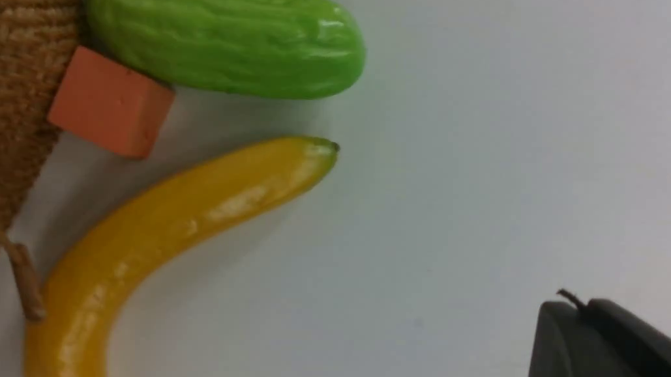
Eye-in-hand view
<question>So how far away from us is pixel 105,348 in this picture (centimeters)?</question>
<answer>25.5</answer>
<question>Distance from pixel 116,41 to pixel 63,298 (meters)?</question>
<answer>0.107</answer>
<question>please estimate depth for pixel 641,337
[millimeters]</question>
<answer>95</answer>
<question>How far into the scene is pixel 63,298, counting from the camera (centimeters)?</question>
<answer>24.3</answer>
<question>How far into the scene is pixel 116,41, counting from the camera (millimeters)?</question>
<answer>244</answer>
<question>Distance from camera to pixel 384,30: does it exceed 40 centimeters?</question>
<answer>No.</answer>
